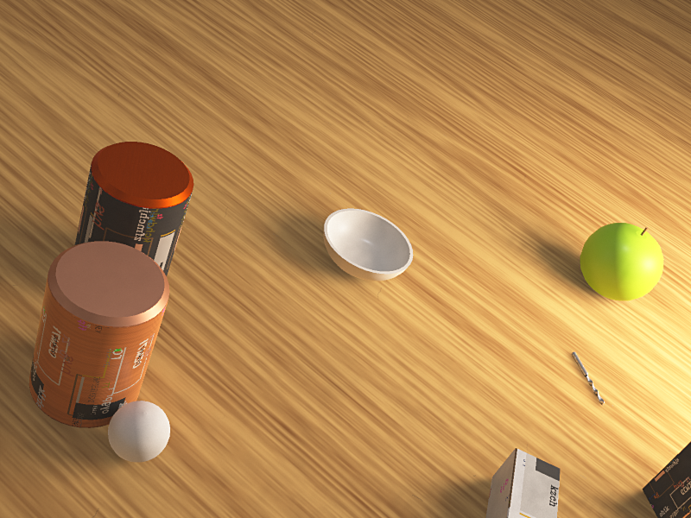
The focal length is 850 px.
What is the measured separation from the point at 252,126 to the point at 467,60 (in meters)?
0.451

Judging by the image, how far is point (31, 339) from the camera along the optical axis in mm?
606

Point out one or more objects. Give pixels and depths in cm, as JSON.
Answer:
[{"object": "bowl", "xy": [366, 244], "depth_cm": 81.9}, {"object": "ball", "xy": [138, 431], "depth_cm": 53.9}, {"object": "can", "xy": [96, 331], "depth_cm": 50.4}]

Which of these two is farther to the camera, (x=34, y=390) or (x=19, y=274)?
(x=19, y=274)

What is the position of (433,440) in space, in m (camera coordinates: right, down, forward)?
(0.069, 0.144, 0.670)

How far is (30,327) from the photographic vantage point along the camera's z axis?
2.014 ft

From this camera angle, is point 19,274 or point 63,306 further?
point 19,274

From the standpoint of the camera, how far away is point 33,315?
0.623 meters

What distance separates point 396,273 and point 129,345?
306mm

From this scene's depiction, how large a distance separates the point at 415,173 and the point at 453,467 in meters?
0.393

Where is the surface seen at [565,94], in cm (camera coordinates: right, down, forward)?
(32.9, -24.6, 126.8)

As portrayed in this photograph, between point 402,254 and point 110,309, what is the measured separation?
35.8 cm

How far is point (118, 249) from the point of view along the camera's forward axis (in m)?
0.545

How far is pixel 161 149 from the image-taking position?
638 millimetres

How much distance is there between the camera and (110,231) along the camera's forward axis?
60.6 cm

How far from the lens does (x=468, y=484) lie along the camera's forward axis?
65.0cm

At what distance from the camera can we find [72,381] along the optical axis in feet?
1.750

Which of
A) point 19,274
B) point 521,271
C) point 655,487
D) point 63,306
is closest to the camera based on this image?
point 63,306
